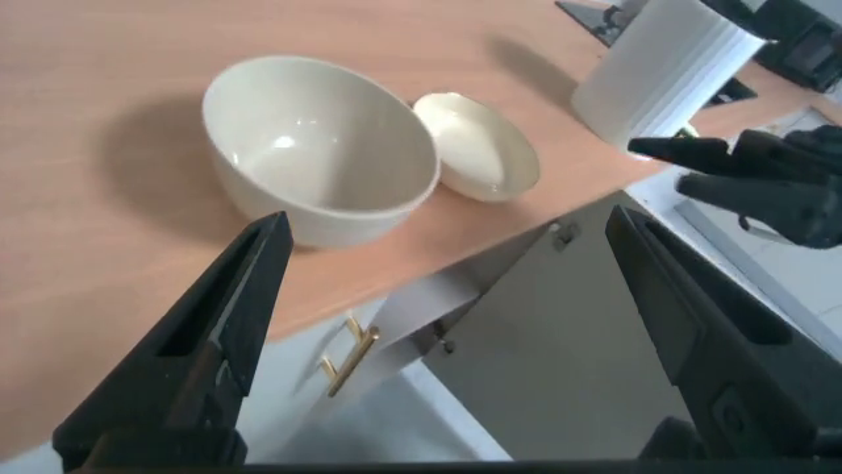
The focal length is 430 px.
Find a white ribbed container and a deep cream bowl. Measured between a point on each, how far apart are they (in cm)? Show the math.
White ribbed container: at (665, 66), depth ~ 47.3 cm
Deep cream bowl: at (320, 149), depth ~ 31.7 cm
Gap across the image ~ 36.8 cm
Depth gap = 47.3 - 31.7 = 15.6 cm
Straight-line distance = sqrt(gap across the image**2 + depth gap**2) = sqrt(36.8**2 + 15.6**2) = 40.0 cm
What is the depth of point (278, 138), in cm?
30.3
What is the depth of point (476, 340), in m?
0.91
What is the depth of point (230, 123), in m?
0.27
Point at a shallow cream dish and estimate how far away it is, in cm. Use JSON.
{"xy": [480, 142], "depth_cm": 43.9}
